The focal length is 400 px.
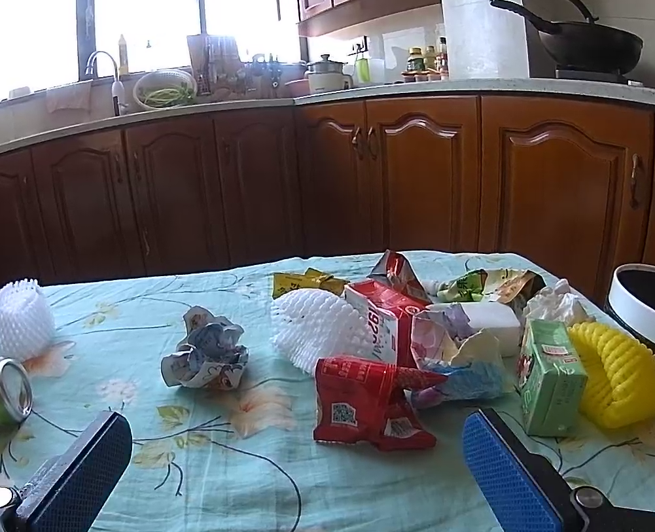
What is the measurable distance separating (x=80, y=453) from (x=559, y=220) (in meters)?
0.992

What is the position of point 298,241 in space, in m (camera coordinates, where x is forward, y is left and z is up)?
(1.841, 0.131, 0.111)

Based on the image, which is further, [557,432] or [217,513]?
[557,432]

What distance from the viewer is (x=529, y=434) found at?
0.746 ft

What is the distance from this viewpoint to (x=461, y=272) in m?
0.512

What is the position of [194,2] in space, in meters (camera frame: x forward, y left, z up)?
(1.895, 0.729, 1.558)

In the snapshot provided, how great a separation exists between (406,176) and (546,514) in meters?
1.240

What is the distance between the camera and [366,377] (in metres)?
0.217

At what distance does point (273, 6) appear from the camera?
2029mm

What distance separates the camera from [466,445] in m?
0.107

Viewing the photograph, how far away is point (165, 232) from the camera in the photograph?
1490mm

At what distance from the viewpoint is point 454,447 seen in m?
0.227

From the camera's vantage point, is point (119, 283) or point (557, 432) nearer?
point (557, 432)

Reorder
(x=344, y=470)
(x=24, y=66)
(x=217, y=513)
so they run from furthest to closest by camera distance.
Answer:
1. (x=24, y=66)
2. (x=344, y=470)
3. (x=217, y=513)

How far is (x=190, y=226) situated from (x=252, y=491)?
4.810ft

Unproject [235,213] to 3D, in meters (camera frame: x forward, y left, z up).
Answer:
(1.638, 0.377, 0.220)

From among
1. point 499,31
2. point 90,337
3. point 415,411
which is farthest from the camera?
point 499,31

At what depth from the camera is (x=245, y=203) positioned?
1.650 metres

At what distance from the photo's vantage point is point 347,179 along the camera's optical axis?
4.851 feet

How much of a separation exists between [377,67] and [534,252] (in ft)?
3.485

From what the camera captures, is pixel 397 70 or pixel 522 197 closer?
pixel 522 197

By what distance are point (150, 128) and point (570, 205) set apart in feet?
4.534

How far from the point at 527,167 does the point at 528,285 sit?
2.188ft
